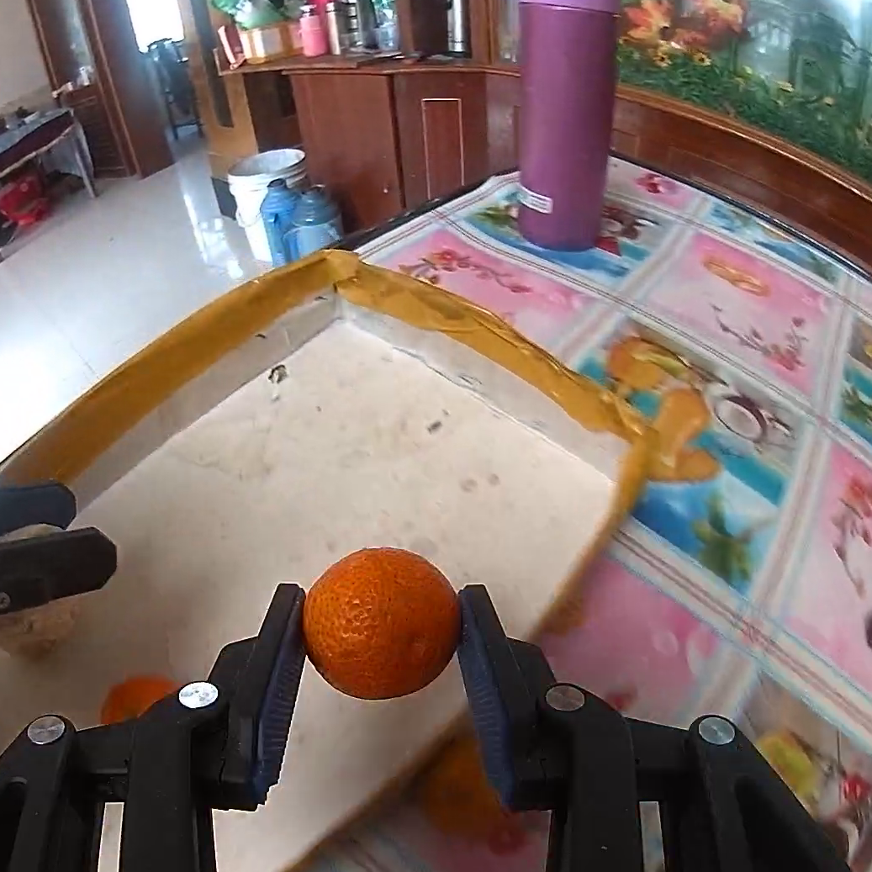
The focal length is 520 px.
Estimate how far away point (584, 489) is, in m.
0.20
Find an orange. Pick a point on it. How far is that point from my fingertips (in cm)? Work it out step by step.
Where the fingertips would meet: pixel (379, 607), depth: about 12.9 cm
Orange: pixel (381, 615), depth: about 10.2 cm
Ahead = object depth - fingertip depth = 10.2 - 12.9 = -2.7 cm
Right of the fingertips: about 0.0 cm
Down from the fingertips: about -0.6 cm
Total distance = sqrt(ahead^2 + right^2 + down^2) = sqrt((-2.7)^2 + 0.0^2 + (-0.6)^2) = 2.8 cm
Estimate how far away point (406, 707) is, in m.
0.16
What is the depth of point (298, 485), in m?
0.22
